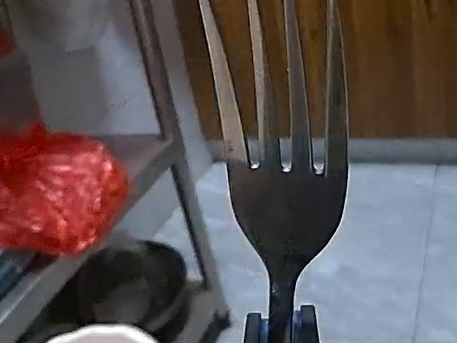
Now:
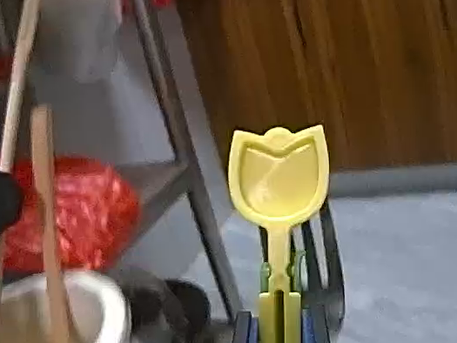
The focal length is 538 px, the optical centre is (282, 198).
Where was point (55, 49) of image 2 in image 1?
[48, 20]
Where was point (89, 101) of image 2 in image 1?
[77, 65]
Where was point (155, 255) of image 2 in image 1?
[136, 220]
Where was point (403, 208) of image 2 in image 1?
[373, 177]
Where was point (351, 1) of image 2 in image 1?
out of view
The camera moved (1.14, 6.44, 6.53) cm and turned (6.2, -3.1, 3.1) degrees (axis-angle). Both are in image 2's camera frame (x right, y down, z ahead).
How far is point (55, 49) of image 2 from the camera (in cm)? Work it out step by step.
In image 1: (48, 20)
Lens distortion: too large to triangulate
Depth: about 94.0 cm
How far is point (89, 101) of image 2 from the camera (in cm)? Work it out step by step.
In image 1: (77, 65)
Lens distortion: too large to triangulate
Depth: about 117.8 cm
